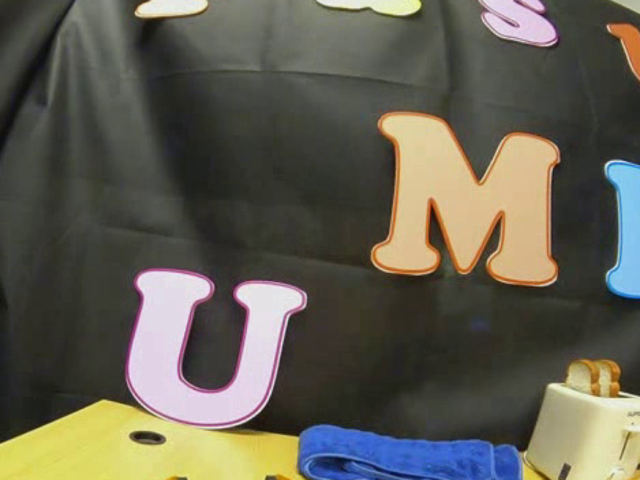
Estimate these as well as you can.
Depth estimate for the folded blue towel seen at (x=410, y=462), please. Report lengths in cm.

50.4 cm

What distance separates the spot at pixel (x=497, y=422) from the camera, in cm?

63.7 cm

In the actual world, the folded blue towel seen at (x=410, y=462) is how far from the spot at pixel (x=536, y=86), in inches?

31.5 in

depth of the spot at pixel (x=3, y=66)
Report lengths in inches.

22.0 in

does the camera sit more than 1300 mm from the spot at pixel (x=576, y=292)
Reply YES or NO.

NO

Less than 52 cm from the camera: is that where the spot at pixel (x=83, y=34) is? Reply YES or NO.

NO

